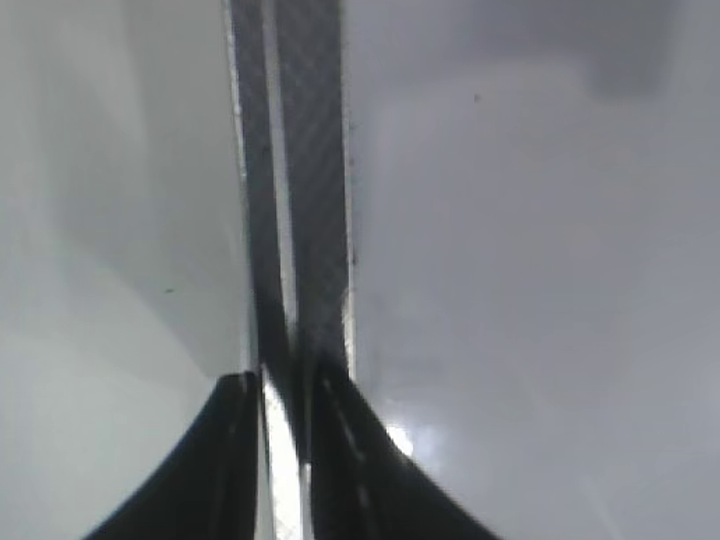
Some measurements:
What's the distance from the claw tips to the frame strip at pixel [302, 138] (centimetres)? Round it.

About 5 centimetres from the frame strip at pixel [302, 138].

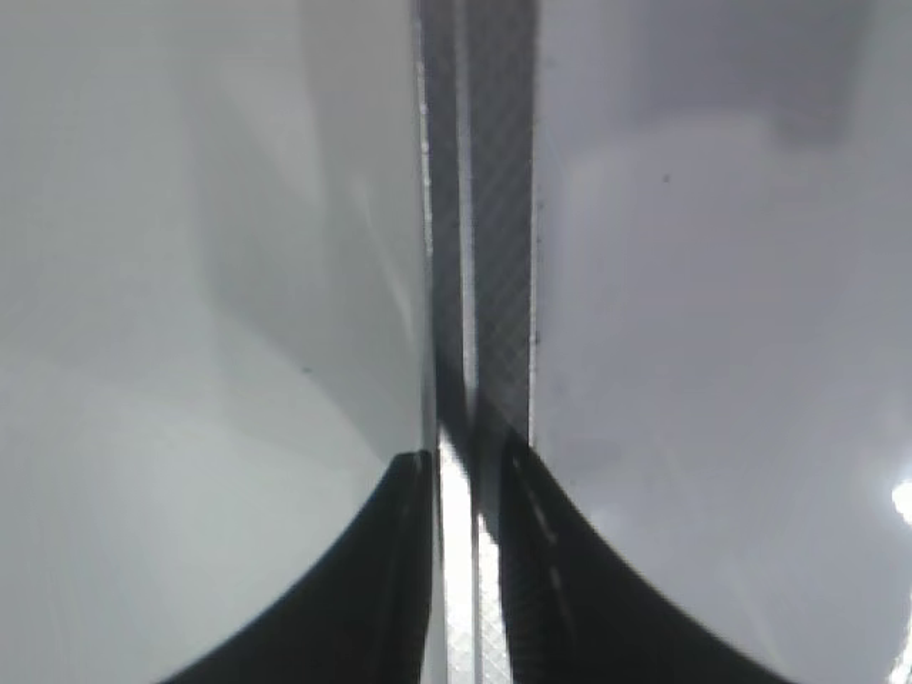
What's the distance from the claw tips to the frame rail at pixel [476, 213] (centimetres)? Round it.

About 5 centimetres from the frame rail at pixel [476, 213].

